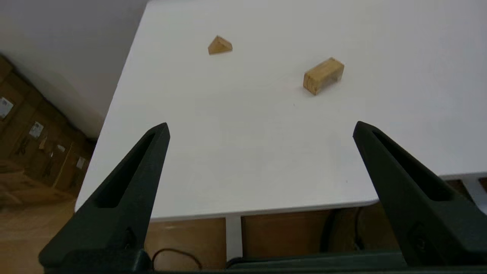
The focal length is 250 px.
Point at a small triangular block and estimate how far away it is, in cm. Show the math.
Pixel: (220, 46)
Edges: (208, 46), (229, 42)
Apparent size = √((229 - 208)² + (46 - 42)²) = 21 px
Actual size ≈ 4.3 cm
Depth = focal length · actual size / apparent size = 250 · 4.3 / 21 = 51.2 cm
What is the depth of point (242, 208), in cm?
30.9
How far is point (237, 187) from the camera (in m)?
0.326
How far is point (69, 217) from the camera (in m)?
1.105
